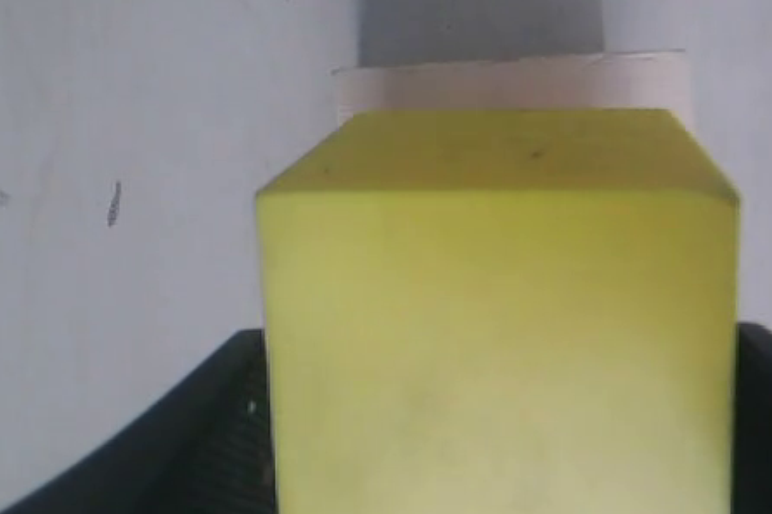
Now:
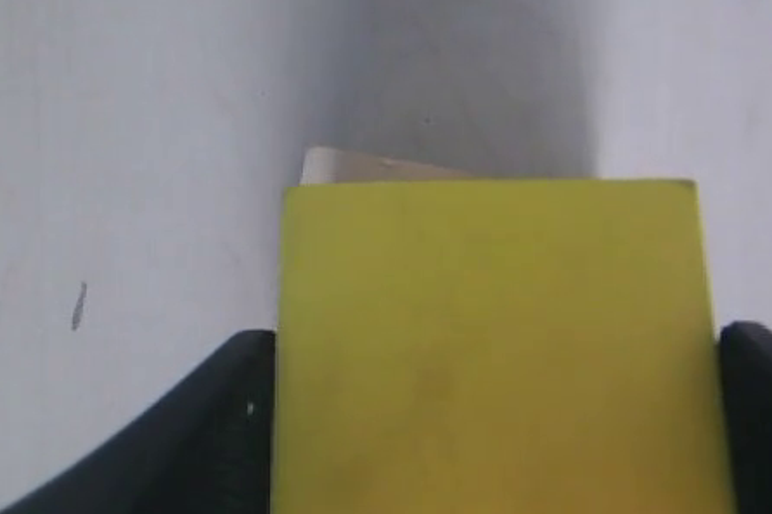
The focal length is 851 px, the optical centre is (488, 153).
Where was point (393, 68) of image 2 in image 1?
out of view
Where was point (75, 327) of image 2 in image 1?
[111, 224]
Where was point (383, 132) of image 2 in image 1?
[407, 38]
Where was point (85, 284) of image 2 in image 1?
[120, 183]
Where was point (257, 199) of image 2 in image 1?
[284, 103]
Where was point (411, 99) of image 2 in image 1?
[434, 6]
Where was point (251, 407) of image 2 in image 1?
on the gripper
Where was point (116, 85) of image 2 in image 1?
out of view
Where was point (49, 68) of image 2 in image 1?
out of view
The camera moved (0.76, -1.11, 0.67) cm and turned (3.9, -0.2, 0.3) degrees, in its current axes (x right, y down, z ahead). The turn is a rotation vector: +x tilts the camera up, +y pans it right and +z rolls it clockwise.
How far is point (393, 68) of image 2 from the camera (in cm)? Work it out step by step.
Same point in image 1: out of view, so can't triangulate
Depth by eye ~ 26.2 cm
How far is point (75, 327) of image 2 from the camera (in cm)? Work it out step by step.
Same point in image 1: (111, 224)
Lens distortion: small
Corrected for the turn = (111, 224) rotated by (-3.9, 0.2, -0.3) degrees = (112, 285)
Shift in y = 285 - 327 = -42 px
Pixels from centre = 285 - 153 = 132 px
Depth = (focal length * move down - pixels from centre * move ahead) / shift = (851 * (-1.11) - 132 * 0.67) / (-42) = (-944.61 - 88.44) / (-42) = -1033.05 / (-42) = 24.6 cm
